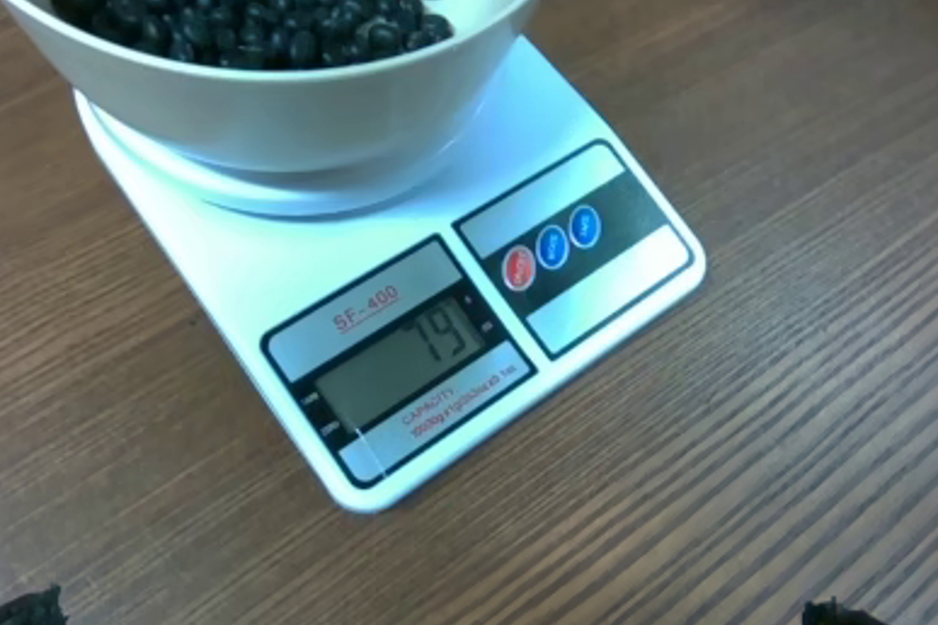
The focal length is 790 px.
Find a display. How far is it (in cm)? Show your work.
Position in the image: (391, 371)
Edges: (333, 406), (469, 320)
Size in pixels = √((469 - 333)² + (406 - 320)²) = 161 px
Real size ≈ 5.0 cm
Distance from the camera = focal length · real size / size in pixels = 790 · 5.0 / 161 = 24.5 cm
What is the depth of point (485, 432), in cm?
24.0
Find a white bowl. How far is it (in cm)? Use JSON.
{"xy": [321, 119], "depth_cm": 18.8}
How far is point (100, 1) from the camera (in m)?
0.232
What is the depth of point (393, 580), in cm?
23.7
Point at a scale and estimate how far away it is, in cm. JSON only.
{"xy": [413, 313], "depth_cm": 24.5}
